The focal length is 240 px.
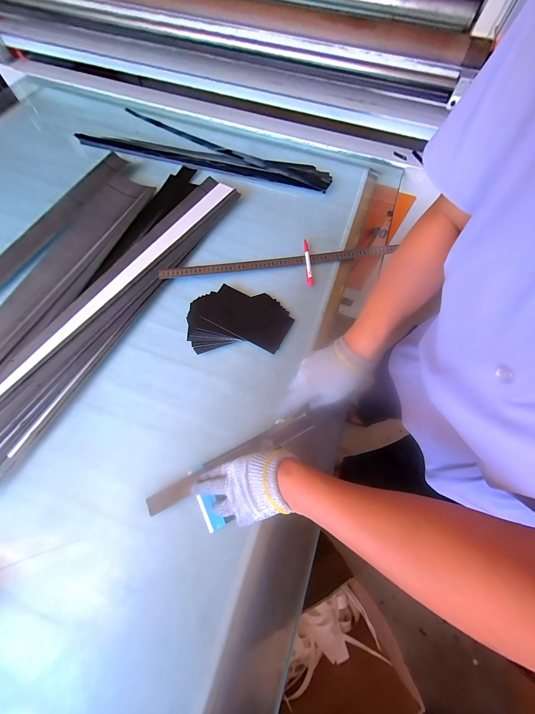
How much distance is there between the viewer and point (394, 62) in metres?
0.627

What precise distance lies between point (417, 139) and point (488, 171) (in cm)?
74.7

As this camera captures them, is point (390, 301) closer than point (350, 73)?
Yes

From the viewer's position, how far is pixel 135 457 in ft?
1.396

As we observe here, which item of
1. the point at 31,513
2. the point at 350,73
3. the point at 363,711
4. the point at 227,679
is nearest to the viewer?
the point at 227,679

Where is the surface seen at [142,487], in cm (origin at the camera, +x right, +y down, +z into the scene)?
(-21.1, 22.0, 41.1)

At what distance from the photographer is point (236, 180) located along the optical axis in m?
0.682

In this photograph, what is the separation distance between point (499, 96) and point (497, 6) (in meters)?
1.295

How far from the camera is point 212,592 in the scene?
13.72 inches

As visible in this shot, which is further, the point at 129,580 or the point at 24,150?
the point at 24,150

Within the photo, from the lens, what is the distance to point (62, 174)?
28.30 inches

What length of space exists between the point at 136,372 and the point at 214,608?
398 millimetres

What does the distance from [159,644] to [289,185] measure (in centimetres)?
96.4

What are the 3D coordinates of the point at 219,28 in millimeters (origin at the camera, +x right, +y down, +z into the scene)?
(-130, -887, 659)

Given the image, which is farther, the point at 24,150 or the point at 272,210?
the point at 24,150

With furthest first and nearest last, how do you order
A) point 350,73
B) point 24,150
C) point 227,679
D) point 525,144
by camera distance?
point 24,150, point 350,73, point 227,679, point 525,144

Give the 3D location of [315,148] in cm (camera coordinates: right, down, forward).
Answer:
(15.1, -65.5, 76.6)

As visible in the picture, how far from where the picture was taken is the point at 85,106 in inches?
37.24

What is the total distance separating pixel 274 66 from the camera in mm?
671

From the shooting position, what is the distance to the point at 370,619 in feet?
2.270

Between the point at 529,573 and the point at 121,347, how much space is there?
0.598 meters

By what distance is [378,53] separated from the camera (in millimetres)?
622

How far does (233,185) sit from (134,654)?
0.937 meters
